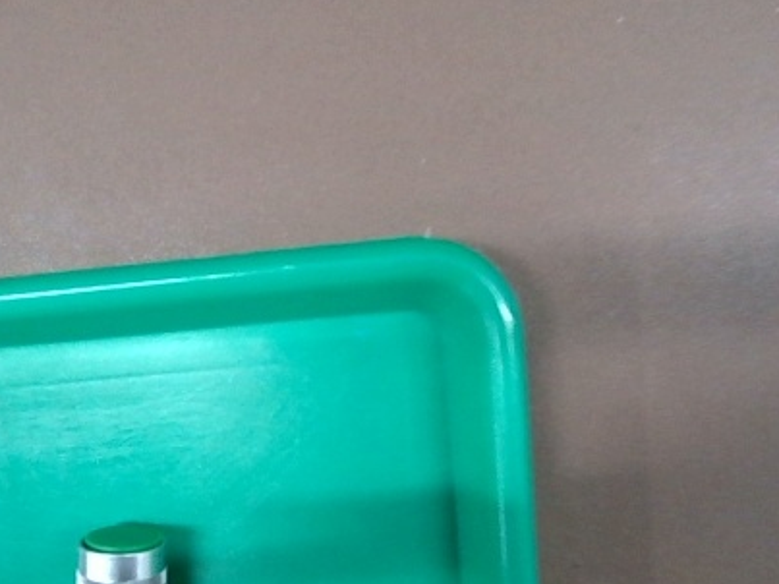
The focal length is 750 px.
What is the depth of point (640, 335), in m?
0.240
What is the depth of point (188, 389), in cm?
24.7
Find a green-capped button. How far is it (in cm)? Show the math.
Position in the image: (128, 536)
Edges: (84, 541), (163, 535)
Apparent span = sqrt((163 - 84)^2 + (541 - 535)^2) = 79 px
Real span: about 2.4 cm
Depth = focal length * real span / apparent span = 750 * 2.4 / 79 = 22.8 cm
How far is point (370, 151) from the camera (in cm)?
23.5
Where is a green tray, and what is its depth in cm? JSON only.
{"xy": [304, 408], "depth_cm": 24.6}
